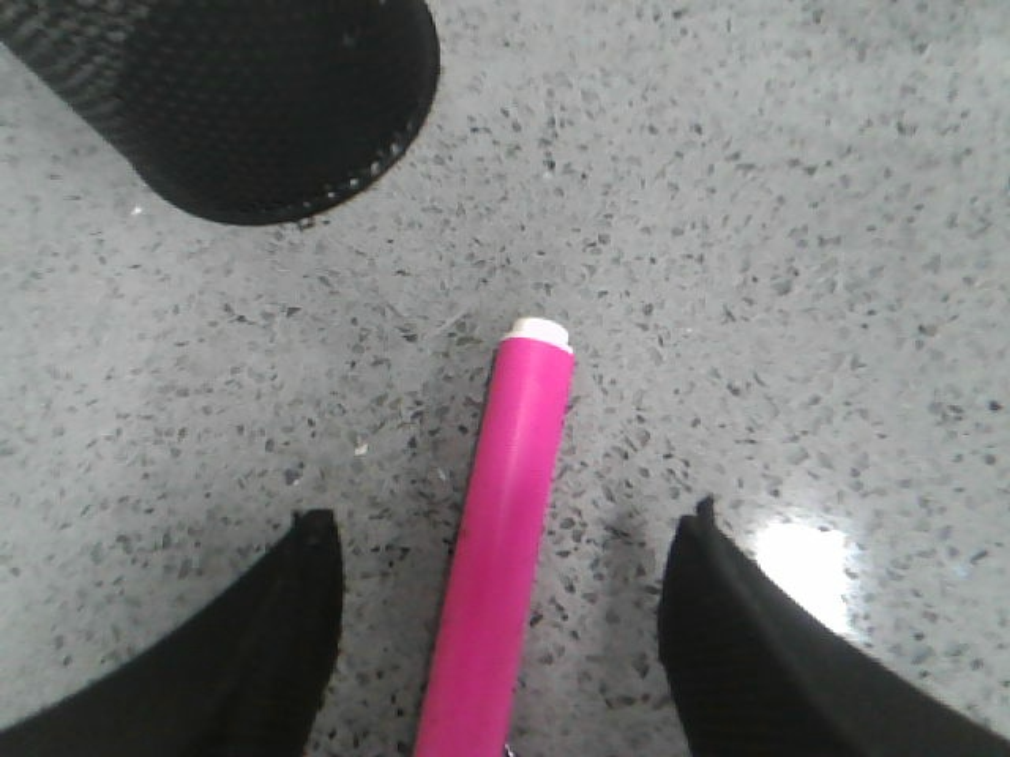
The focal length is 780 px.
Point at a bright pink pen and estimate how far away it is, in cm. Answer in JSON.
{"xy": [478, 647], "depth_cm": 13.7}
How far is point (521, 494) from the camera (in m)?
0.145
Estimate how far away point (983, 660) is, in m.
0.140
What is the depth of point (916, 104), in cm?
17.5
